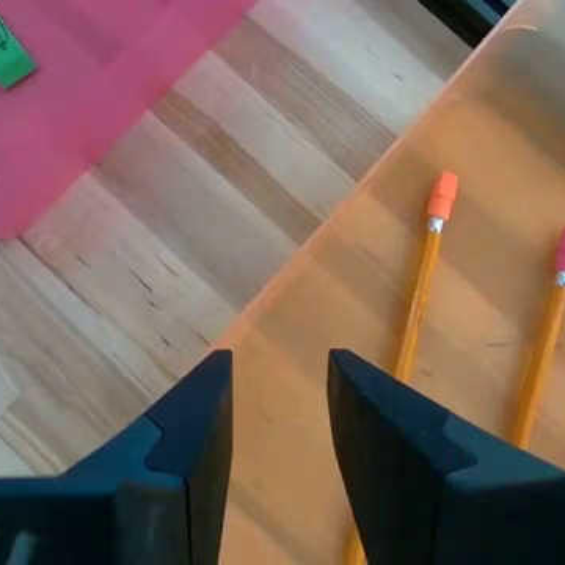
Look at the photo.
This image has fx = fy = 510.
### Which way must the green eraser move to be centred horizontally in the photo, right or left?
Right.

### Approaching the green eraser: gripper up or down in frame?
Up.

